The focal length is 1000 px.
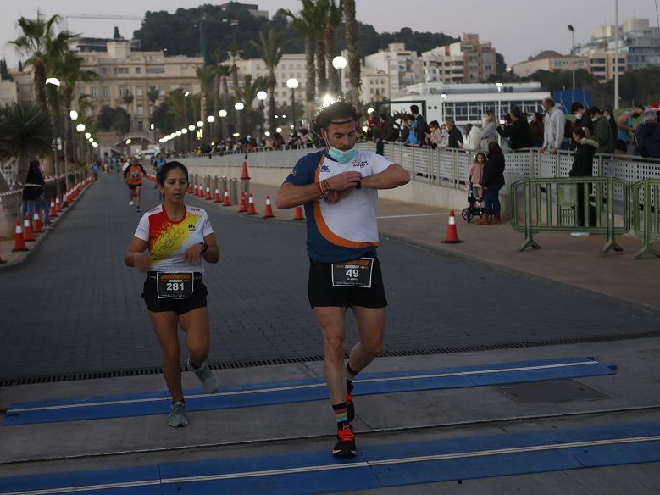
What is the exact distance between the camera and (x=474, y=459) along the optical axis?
5650 mm

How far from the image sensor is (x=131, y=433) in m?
6.36

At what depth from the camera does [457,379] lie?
7.50 metres

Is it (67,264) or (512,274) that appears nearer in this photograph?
(512,274)

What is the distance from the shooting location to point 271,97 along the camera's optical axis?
7986 cm

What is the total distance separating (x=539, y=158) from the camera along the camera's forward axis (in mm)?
20421

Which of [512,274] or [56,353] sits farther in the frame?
[512,274]

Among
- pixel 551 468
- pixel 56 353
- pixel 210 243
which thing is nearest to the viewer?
pixel 551 468

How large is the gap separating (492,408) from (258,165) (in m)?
48.1

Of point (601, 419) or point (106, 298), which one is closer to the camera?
point (601, 419)

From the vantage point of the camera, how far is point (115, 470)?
563cm

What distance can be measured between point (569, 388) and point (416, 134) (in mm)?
22048

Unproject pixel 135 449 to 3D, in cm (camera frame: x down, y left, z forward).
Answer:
(122, 117, 600)

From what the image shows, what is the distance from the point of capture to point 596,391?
23.2ft

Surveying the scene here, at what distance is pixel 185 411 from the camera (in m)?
6.59

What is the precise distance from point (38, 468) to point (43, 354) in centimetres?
352

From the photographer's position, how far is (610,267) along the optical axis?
1357cm

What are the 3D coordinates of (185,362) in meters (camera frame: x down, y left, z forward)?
(1.00, 1.26, 8.64)

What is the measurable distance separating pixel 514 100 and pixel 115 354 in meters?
61.9

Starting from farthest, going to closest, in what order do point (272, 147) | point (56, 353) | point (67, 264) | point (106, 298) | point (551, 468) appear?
point (272, 147)
point (67, 264)
point (106, 298)
point (56, 353)
point (551, 468)

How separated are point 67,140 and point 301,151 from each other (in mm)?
29964

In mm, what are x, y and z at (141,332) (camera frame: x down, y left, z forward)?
(866, 1921, 10100)

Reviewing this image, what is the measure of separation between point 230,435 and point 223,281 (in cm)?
782
